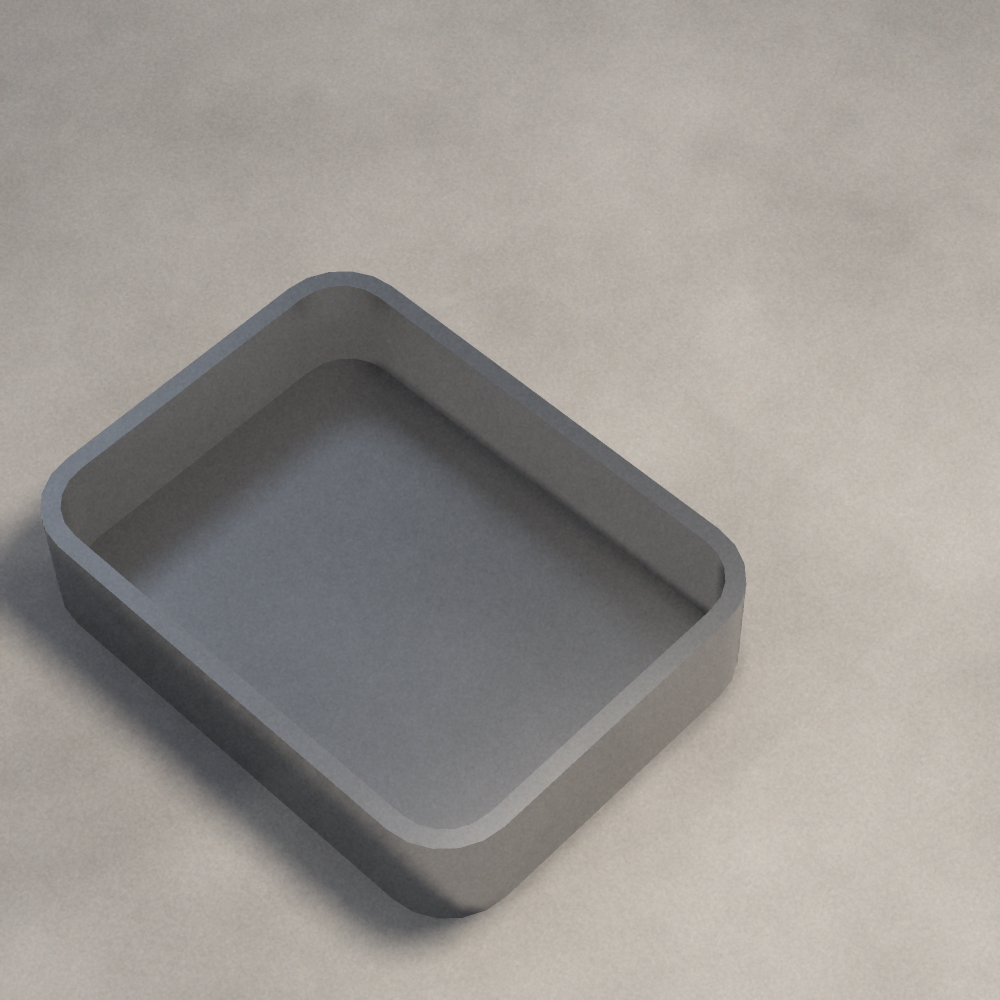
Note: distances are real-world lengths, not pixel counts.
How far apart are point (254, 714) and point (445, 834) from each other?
1.75 inches

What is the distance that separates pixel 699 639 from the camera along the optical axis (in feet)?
1.69

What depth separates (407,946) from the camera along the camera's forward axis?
1.666 feet

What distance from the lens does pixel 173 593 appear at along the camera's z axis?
1.810ft

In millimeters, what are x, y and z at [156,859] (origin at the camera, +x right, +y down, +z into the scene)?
(-66, 69, 519)

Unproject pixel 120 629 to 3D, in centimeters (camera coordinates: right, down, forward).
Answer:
(-7.5, 2.6, 53.3)

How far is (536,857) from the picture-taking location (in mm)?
514

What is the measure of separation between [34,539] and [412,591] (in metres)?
0.08

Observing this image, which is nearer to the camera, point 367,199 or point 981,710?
point 981,710

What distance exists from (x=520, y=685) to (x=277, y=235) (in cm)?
13.4

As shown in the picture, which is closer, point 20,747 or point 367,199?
point 20,747

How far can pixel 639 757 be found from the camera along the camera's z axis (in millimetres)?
525

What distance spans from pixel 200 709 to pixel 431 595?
0.179ft

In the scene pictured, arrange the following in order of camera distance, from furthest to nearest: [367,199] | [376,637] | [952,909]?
[367,199], [376,637], [952,909]

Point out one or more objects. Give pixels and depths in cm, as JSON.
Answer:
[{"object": "tray", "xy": [396, 588], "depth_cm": 55.2}]

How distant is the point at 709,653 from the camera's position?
520mm

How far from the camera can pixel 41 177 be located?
24.58 inches

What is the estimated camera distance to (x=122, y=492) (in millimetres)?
557
